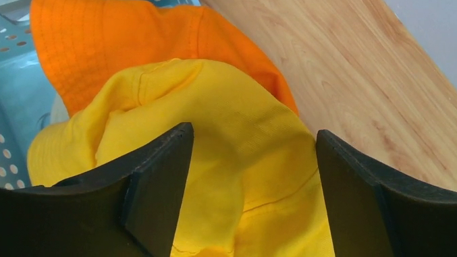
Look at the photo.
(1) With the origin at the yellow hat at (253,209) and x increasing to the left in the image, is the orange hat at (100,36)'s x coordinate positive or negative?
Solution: Positive.
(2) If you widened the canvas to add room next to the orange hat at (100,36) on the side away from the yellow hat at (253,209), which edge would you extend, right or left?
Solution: Left.
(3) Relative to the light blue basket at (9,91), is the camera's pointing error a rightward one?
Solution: Yes.
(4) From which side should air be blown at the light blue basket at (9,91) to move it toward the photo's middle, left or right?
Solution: Left.
